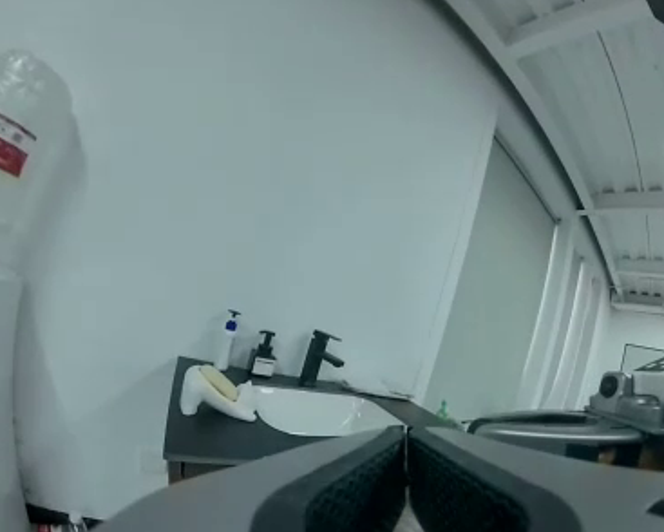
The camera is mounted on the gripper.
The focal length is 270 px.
What's the camera depth reading for pixel <335, 375>? Tell me briefly.
Maybe 0.96 meters.
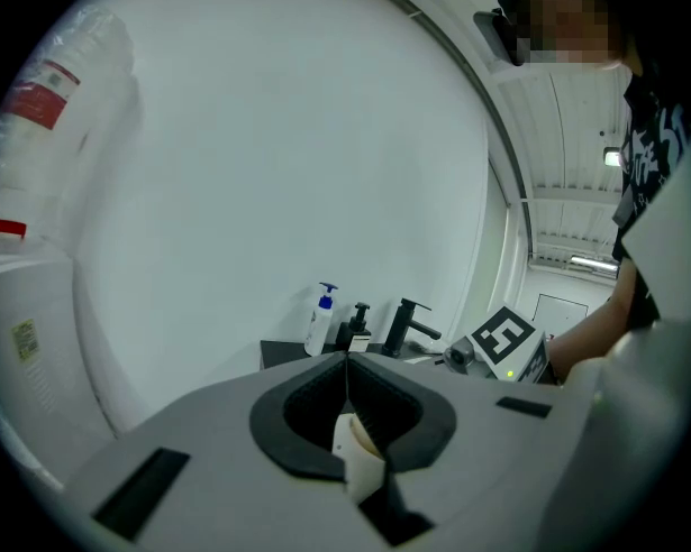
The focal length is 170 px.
What's the camera depth reading for pixel <316, 296>? Tell me briefly.
Maybe 0.42 meters.
